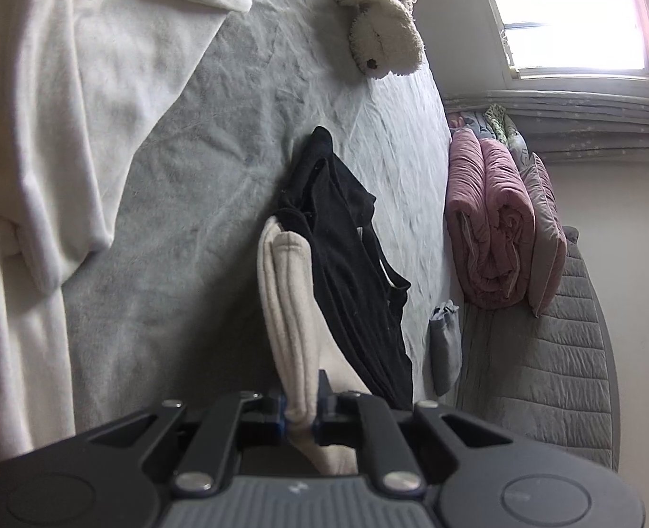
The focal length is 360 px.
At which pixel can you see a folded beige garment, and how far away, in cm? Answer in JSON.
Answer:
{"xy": [288, 302], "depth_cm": 15.1}

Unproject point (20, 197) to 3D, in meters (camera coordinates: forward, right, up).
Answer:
(0.087, -0.102, 0.026)

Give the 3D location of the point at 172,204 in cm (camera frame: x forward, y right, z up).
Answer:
(18.7, -8.5, 3.5)

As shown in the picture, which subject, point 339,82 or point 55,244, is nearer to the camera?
point 55,244

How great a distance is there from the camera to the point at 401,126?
2.264 ft

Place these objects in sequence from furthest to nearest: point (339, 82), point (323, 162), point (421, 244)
point (421, 244) > point (339, 82) > point (323, 162)

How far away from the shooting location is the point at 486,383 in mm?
1078

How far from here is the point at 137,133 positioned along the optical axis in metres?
0.150

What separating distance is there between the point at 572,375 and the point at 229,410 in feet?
4.532

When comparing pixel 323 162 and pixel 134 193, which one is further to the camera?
pixel 323 162

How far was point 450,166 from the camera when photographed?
4.153ft

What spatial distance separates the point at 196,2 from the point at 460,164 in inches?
48.84

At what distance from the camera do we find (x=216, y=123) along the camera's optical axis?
0.221 m

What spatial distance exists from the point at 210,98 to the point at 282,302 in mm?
156

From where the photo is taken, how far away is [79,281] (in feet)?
0.435

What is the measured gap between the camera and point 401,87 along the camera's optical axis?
2.487 ft

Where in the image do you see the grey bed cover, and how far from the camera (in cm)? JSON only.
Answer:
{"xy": [188, 206], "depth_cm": 19.8}

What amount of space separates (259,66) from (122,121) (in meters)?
0.167

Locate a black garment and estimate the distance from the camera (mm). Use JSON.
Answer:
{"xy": [350, 263], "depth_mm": 345}

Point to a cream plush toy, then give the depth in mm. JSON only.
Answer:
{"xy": [378, 30], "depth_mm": 458}

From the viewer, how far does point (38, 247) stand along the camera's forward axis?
0.332 ft

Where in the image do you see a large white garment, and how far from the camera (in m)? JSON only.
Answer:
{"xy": [41, 125], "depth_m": 0.085}
